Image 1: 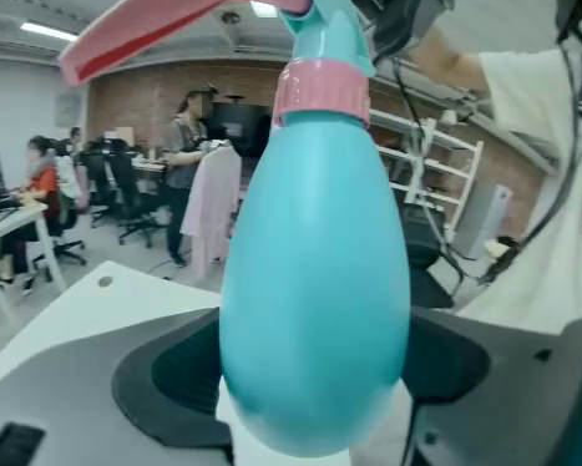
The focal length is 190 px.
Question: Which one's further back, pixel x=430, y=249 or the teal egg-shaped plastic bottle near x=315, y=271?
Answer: Pixel x=430, y=249, I'd say.

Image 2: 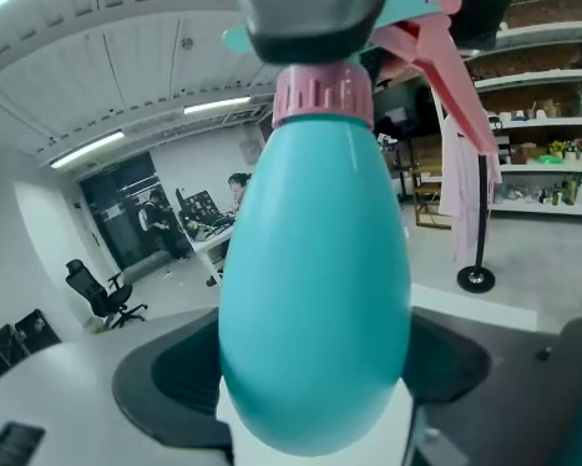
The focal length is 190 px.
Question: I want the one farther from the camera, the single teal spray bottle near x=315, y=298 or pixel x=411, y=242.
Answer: It's pixel x=411, y=242.

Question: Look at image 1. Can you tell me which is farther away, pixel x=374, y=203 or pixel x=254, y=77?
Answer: Pixel x=254, y=77 is more distant.

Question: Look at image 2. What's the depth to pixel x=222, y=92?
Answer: About 328.9cm.

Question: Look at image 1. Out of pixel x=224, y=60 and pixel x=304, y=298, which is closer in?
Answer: Looks like pixel x=304, y=298.

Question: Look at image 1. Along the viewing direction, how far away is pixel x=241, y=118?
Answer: Maybe 256.2cm.

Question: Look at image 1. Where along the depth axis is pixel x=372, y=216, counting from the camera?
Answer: About 5.9cm.

